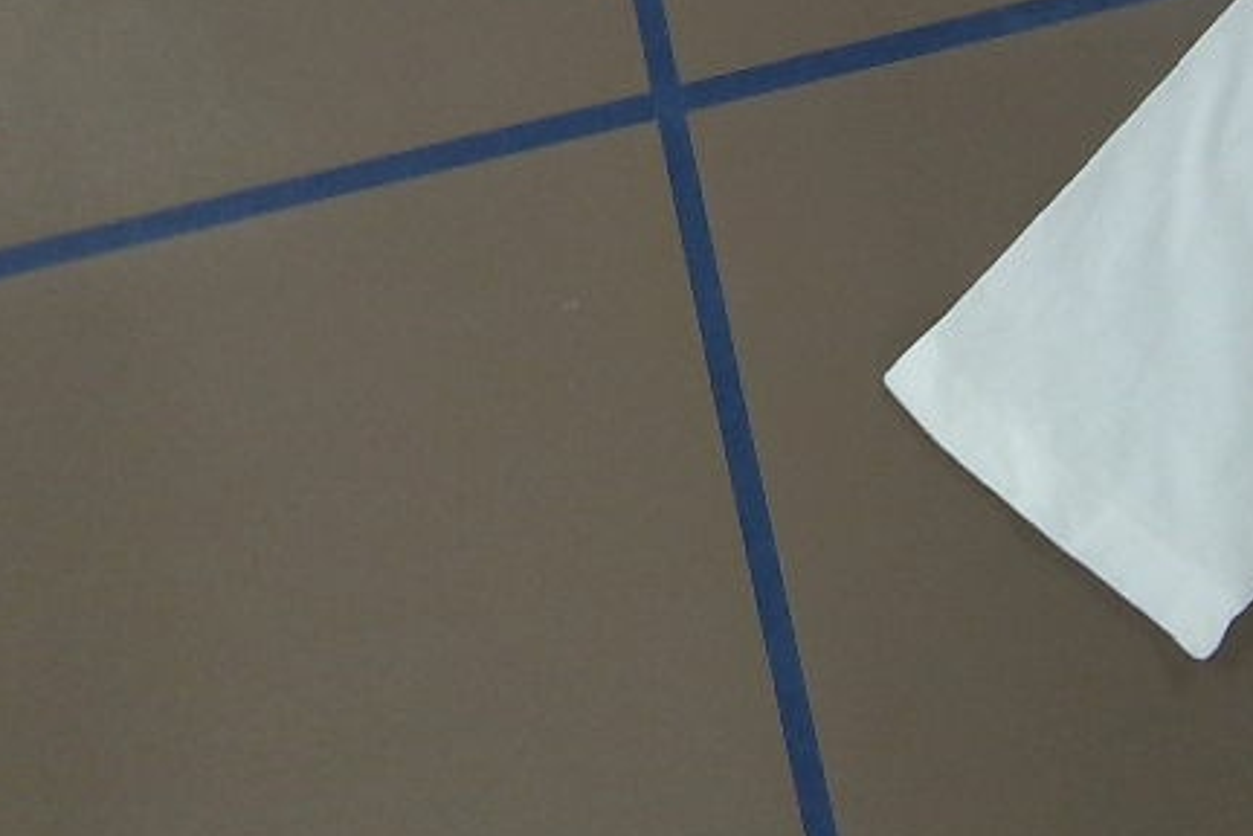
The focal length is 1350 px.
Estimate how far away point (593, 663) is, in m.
0.43
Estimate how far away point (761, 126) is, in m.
0.46
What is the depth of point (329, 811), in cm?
43.2
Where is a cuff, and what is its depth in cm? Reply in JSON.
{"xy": [1065, 518], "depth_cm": 43.2}
